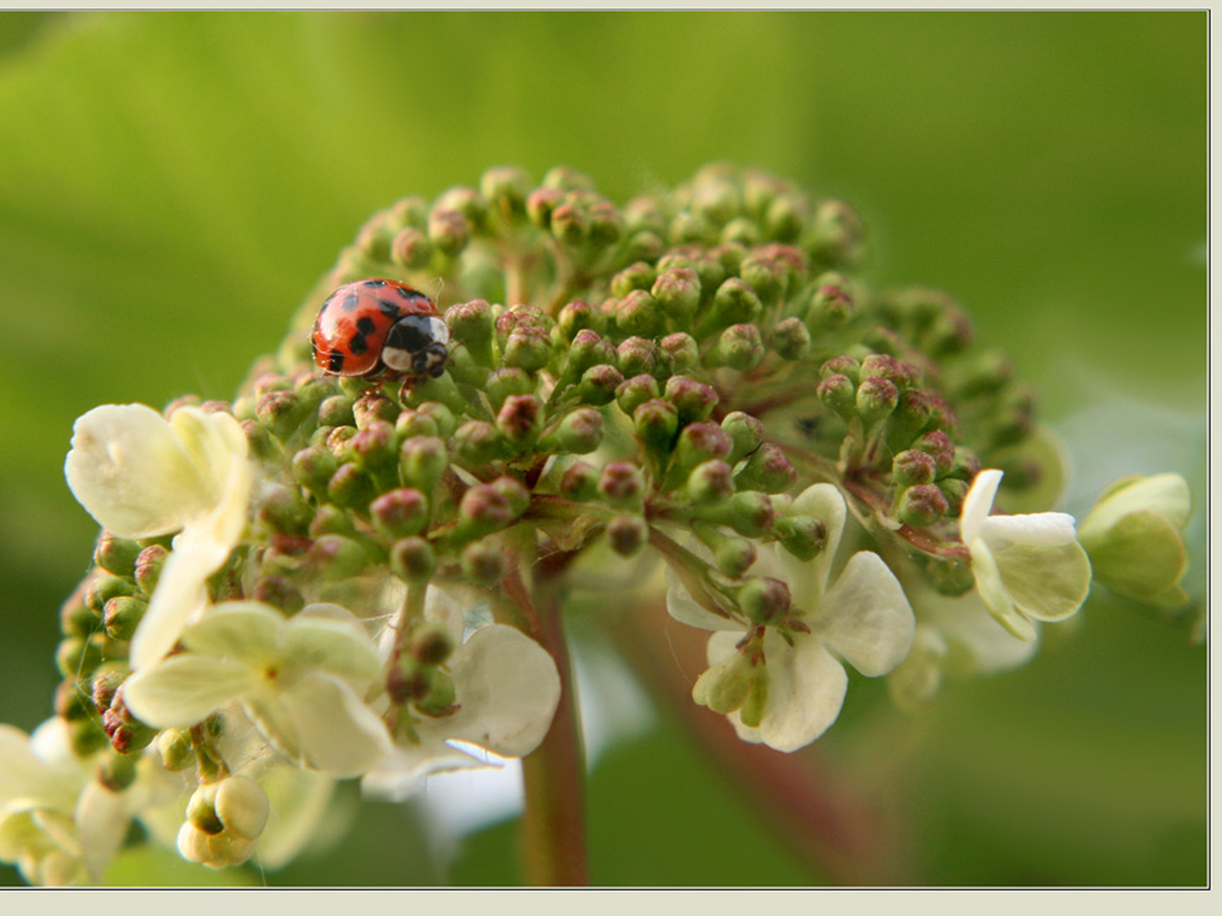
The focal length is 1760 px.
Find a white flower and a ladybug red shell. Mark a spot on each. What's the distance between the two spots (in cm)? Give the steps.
White flower: at (275, 681), depth ≈ 7.9 cm
Ladybug red shell: at (379, 332), depth ≈ 8.7 cm
Offset in the image plane ≈ 1.7 cm
Depth offset = 8.7 - 7.9 = 0.8 cm
Straight-line distance = √(offset in the image plane² + depth offset²) = √(1.7² + 0.8²) = 1.9 cm
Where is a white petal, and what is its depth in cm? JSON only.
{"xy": [136, 472], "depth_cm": 8.5}
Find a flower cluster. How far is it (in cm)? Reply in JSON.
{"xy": [523, 481], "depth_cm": 8.6}
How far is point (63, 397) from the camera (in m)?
0.136
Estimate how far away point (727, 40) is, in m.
0.137
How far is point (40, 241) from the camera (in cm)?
13.4
